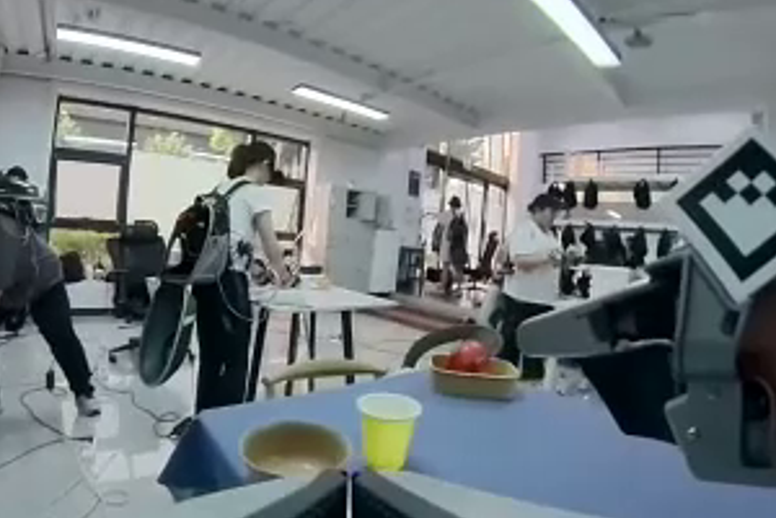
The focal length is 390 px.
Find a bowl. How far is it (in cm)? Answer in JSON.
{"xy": [293, 454], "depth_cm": 42.7}
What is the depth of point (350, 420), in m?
0.561
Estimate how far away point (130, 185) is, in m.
4.395
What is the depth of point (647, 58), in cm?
262.4
